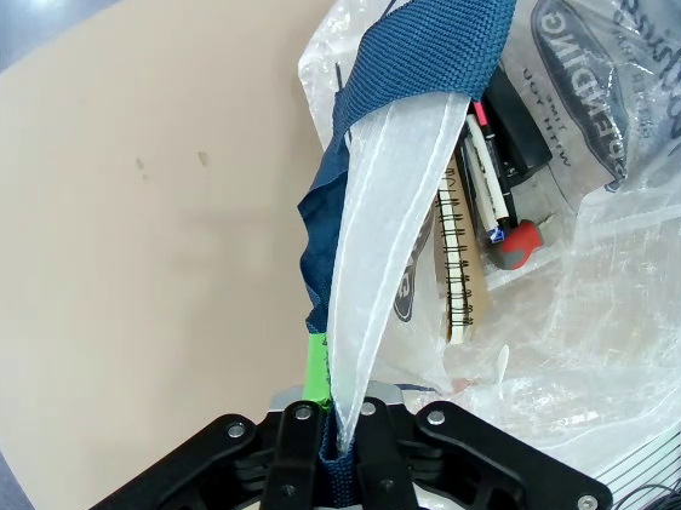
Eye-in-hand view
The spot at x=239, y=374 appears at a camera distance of 36.7cm.
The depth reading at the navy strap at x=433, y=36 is 9.7cm.
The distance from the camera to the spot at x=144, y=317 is 36.0cm.
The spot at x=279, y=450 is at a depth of 9.1cm.
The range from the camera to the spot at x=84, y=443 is 36.3cm.
